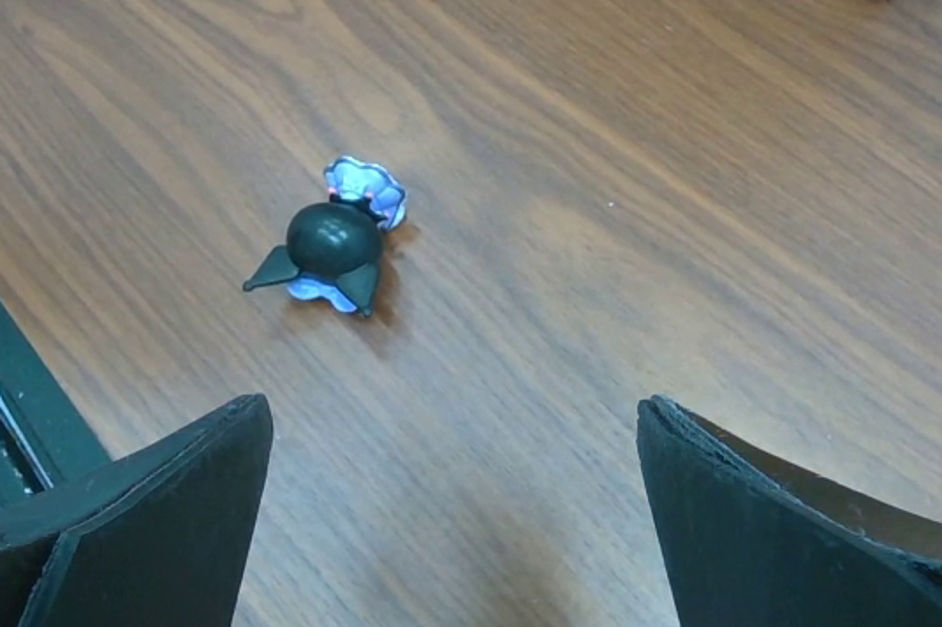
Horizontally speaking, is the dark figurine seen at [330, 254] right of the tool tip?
nope
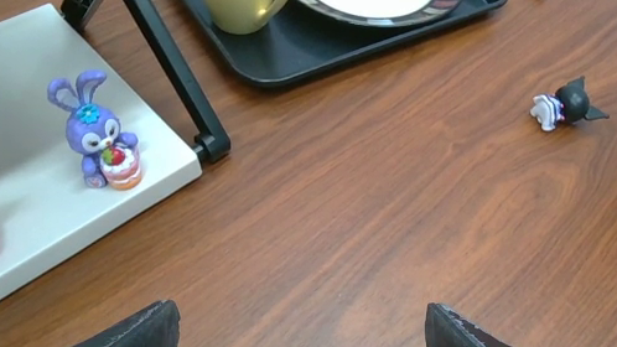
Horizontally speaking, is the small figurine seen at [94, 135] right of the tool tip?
nope
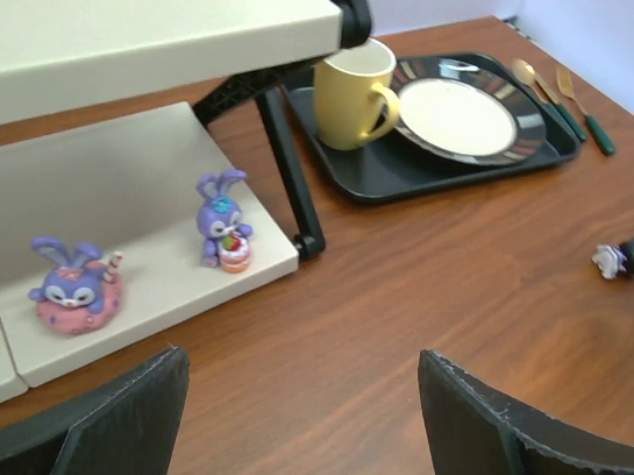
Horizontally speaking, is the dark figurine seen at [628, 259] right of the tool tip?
yep
